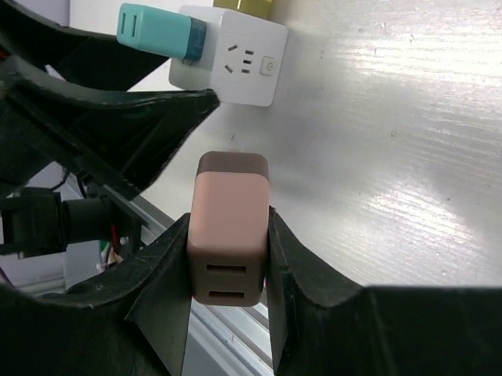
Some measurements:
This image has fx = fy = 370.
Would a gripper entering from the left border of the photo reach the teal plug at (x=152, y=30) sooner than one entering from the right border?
yes
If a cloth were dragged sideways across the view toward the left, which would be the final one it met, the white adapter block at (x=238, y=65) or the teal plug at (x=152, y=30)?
the teal plug
